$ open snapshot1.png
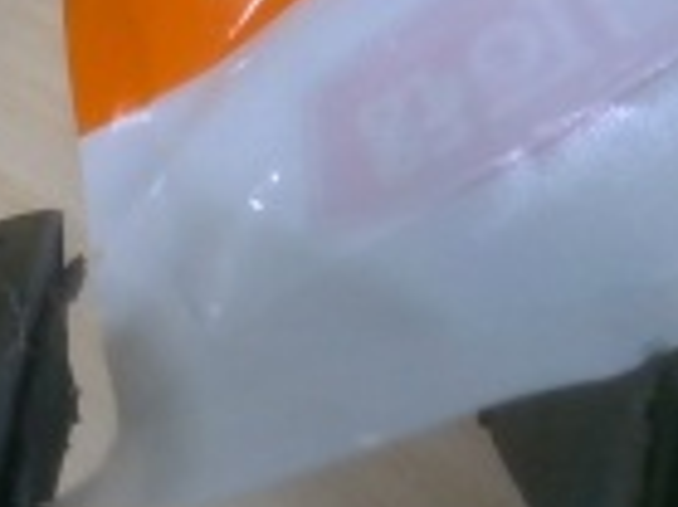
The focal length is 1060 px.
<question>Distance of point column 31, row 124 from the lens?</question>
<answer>15.7 centimeters</answer>
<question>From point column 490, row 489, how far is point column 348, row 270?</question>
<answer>4.6 centimeters</answer>
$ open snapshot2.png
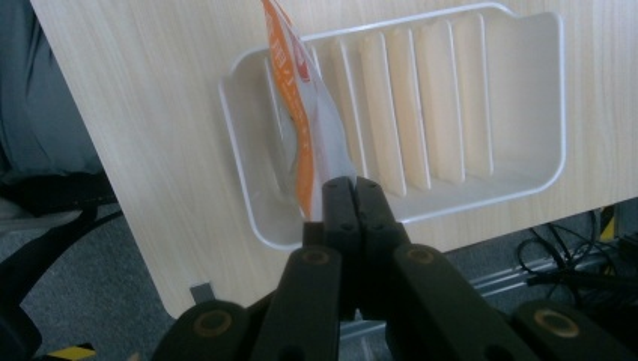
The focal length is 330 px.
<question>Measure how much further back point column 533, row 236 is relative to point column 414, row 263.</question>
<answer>98.9 centimeters</answer>
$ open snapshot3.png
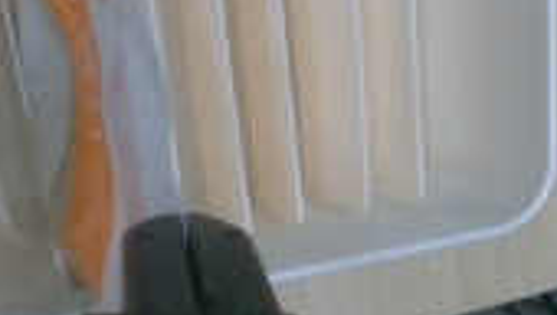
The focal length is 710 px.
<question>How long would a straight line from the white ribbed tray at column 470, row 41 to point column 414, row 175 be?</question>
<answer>6.0 centimeters</answer>
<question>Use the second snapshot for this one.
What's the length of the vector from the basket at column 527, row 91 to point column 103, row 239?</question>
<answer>103.8 centimeters</answer>
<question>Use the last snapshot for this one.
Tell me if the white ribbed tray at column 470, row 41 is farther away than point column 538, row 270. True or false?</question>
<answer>False</answer>
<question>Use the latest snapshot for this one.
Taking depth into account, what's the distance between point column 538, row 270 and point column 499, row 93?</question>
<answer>15.2 centimeters</answer>
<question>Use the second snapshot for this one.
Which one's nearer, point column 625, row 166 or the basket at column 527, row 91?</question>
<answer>The basket at column 527, row 91</answer>
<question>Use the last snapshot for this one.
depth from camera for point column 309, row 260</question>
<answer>28.3 centimeters</answer>
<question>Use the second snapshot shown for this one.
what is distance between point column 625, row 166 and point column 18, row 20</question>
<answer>64.3 centimeters</answer>
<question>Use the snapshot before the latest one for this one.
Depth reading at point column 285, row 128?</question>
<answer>29.0 centimeters</answer>
